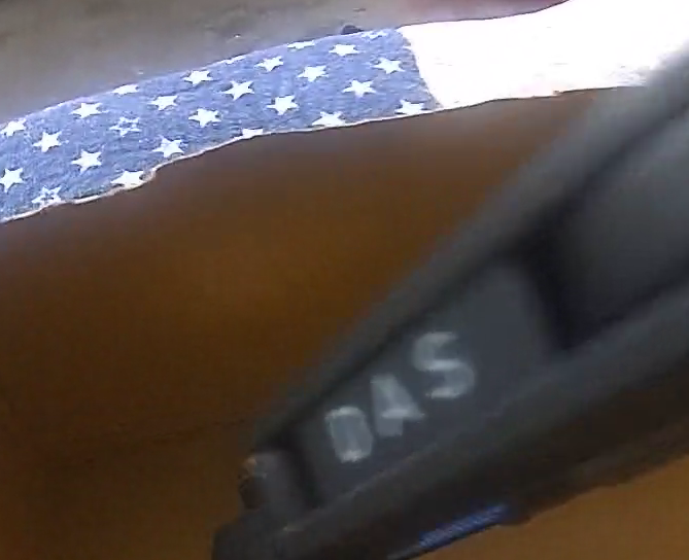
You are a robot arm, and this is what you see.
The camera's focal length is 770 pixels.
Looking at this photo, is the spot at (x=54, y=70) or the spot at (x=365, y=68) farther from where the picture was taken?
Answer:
The spot at (x=54, y=70).
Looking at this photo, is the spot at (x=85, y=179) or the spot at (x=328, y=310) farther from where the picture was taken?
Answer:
The spot at (x=85, y=179).
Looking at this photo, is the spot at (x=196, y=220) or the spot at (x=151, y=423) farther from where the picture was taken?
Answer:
The spot at (x=151, y=423).
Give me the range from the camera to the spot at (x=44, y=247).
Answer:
176mm.
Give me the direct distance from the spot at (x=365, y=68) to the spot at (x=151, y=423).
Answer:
225mm.
